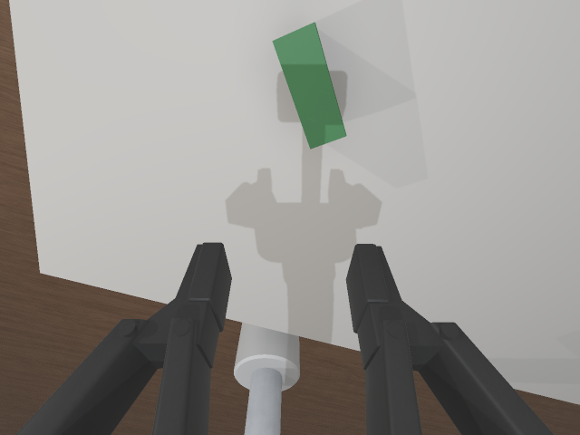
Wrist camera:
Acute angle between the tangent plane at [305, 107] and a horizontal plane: 0°
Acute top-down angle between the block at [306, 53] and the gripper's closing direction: 69°
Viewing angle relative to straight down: 32°
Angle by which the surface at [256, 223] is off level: 0°
